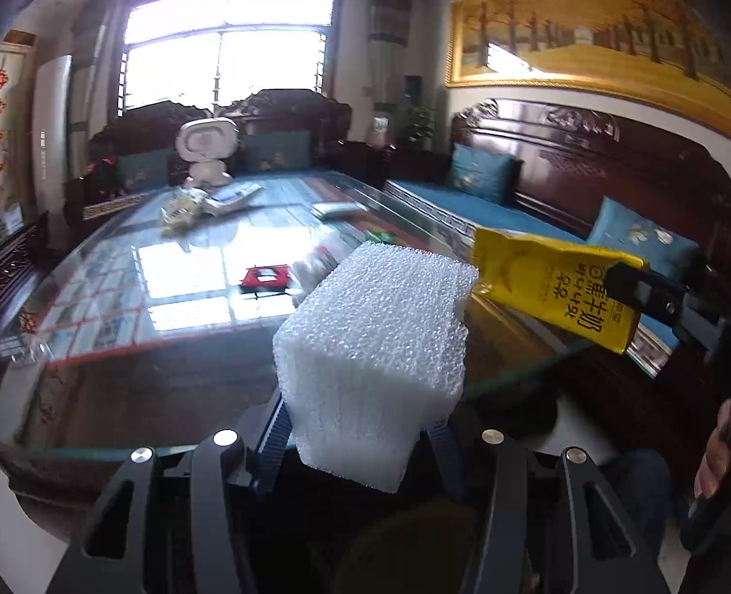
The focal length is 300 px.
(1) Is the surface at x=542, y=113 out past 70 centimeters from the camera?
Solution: yes
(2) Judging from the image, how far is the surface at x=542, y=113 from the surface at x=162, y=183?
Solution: About 250 centimeters apart.
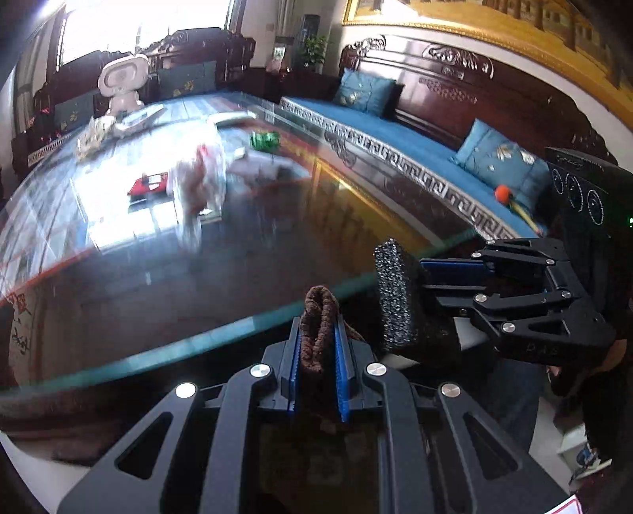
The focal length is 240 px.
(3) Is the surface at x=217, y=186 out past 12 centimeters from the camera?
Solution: yes
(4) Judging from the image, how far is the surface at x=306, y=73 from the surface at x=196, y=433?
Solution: About 197 centimeters apart.
